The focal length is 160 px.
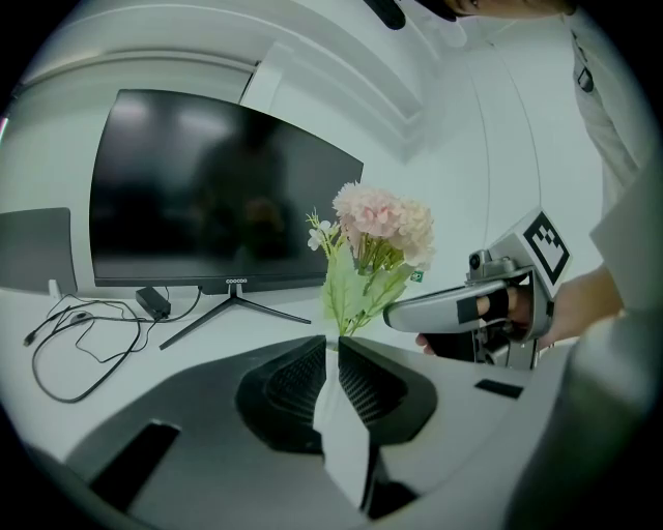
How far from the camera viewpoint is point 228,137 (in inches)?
8.06

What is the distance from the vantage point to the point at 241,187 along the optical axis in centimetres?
25.4

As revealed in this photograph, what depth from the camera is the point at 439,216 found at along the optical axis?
83.1 centimetres

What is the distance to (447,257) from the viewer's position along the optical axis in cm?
81.3

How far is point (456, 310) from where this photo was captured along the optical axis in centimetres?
9.3

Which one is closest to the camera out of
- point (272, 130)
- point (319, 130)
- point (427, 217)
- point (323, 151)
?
point (427, 217)

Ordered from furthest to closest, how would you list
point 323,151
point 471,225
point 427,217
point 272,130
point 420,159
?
point 420,159, point 471,225, point 323,151, point 272,130, point 427,217

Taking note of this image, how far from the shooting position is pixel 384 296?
147 mm

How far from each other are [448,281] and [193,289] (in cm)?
118.8

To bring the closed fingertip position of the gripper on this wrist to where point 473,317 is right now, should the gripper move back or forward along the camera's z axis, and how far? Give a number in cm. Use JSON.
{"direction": "back", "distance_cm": 2.3}

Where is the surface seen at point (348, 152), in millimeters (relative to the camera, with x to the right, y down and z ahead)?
(78, -512, 633)

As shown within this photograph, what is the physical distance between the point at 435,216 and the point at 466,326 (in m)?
0.996

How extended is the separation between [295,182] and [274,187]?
5.2cm

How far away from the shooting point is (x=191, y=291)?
365mm

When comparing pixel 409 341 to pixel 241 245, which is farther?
pixel 409 341

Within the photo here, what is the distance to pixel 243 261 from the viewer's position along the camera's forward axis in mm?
301

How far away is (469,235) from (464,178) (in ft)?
1.138

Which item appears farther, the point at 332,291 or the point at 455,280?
the point at 455,280

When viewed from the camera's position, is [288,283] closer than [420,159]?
Yes

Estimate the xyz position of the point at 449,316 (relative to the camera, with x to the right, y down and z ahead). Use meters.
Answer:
(0.086, 0.039, 0.095)

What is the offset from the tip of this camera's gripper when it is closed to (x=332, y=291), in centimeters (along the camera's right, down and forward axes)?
(-0.8, -2.7, 3.5)

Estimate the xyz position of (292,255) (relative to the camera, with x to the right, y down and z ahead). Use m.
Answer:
(-0.095, -0.019, 0.372)

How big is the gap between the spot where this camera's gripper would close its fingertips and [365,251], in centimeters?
7.5

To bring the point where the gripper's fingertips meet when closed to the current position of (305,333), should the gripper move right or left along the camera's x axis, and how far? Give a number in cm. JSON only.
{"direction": "left", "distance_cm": 7.0}

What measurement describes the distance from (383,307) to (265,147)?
0.345m

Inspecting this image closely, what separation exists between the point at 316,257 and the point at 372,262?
28.7 centimetres

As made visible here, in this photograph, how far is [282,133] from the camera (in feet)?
0.857
